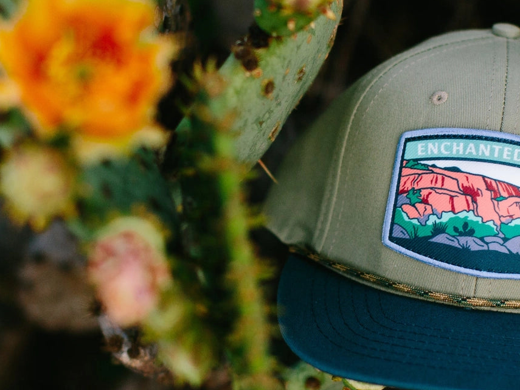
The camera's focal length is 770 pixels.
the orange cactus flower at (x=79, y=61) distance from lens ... 10.5in
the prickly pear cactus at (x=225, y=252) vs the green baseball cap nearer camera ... the prickly pear cactus
